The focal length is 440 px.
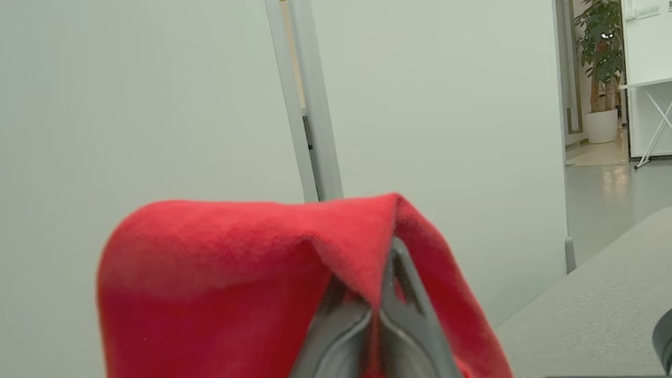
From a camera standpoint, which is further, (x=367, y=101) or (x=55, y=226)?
(x=367, y=101)

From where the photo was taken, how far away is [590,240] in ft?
6.43

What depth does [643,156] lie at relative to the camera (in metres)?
3.19

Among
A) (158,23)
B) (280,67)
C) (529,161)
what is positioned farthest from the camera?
(529,161)

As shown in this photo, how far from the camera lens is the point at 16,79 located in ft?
1.57

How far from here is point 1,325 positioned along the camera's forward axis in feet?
1.52

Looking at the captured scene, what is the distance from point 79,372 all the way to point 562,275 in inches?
50.08

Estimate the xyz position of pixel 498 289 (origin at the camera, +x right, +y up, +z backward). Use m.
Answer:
(0.415, -0.257, -1.072)

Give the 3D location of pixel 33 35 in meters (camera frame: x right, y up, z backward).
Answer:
(-0.323, 0.163, -0.489)

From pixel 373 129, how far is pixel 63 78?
47.5cm

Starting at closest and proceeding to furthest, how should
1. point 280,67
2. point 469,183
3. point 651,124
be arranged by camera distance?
point 280,67 → point 469,183 → point 651,124

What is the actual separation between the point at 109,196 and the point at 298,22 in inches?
14.69

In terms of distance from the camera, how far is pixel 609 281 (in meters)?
0.70

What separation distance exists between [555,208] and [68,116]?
3.968 ft

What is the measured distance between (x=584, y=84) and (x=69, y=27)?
184.52 inches

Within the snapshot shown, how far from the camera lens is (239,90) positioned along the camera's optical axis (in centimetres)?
64.5

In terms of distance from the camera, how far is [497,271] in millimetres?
1064

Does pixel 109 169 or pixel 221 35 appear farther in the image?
pixel 221 35

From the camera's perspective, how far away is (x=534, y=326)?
61.9 cm

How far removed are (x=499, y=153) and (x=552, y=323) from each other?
537 millimetres

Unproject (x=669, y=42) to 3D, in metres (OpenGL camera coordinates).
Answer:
(2.217, 0.983, -2.810)

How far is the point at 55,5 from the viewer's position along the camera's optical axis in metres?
0.50

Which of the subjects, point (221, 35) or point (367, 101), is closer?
point (221, 35)
